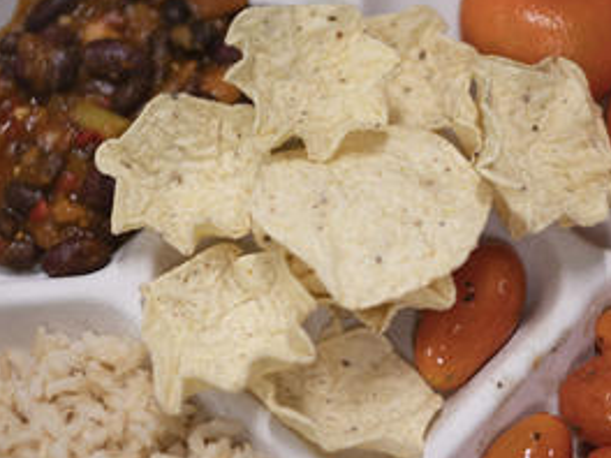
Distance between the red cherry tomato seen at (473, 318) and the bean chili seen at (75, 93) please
12.3 cm.
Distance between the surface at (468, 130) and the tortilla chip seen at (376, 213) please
3.4 cm.
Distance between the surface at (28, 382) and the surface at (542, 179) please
14.4 cm.
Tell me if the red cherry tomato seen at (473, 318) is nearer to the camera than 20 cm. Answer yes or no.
No.
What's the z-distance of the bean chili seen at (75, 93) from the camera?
46.3 cm.
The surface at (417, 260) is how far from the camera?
42.0 cm.
